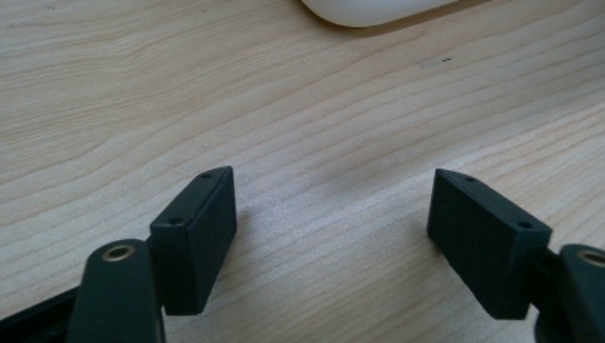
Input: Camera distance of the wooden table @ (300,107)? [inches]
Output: Around 5.2 inches
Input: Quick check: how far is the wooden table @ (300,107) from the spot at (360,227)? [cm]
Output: Around 5.7 centimeters
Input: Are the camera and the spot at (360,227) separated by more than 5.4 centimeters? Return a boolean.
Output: True
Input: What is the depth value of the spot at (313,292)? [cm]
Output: Around 9.7 centimeters
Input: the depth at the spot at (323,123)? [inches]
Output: Around 5.1 inches
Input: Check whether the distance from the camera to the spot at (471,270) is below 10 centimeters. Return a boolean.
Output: True
